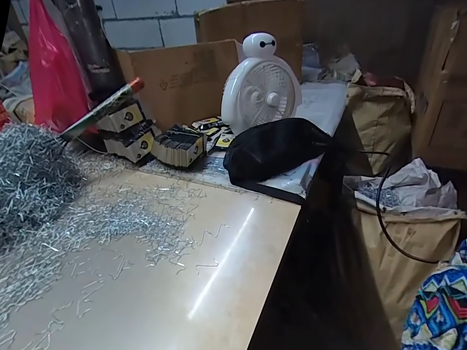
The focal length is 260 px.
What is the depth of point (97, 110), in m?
0.57
